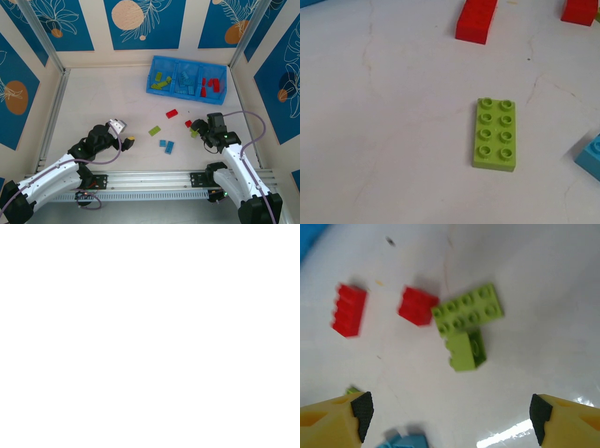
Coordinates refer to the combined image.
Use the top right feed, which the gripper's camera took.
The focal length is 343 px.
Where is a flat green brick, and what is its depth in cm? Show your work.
Pixel: (495, 133)
Opposite edges: (474, 133), (514, 135)
Size in the image = sqrt((514 - 474)^2 + (135 - 133)^2) = 40 px
Real size: about 3.1 cm
Distance from the camera = focal length * real size / size in the image = 343 * 3.1 / 40 = 26.6 cm
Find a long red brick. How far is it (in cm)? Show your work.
Pixel: (477, 17)
Opposite edges: (461, 10), (492, 19)
Size in the image = sqrt((492 - 461)^2 + (19 - 10)^2) = 32 px
Real size: about 3.3 cm
Distance from the camera = focal length * real size / size in the image = 343 * 3.3 / 32 = 35.4 cm
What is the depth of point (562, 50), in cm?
34.0
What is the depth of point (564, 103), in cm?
29.9
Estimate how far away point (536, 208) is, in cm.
24.4
